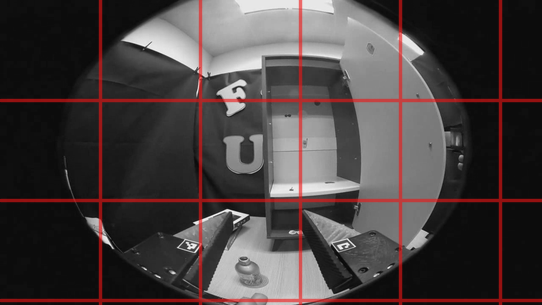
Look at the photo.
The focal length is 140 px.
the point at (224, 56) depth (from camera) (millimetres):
1317
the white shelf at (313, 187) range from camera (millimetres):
462
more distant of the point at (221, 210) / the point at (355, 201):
point at (221, 210)
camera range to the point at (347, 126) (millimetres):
520
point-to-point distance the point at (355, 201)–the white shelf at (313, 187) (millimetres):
197
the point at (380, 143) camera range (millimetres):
300
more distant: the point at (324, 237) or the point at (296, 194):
point at (296, 194)
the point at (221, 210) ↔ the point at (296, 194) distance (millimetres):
755
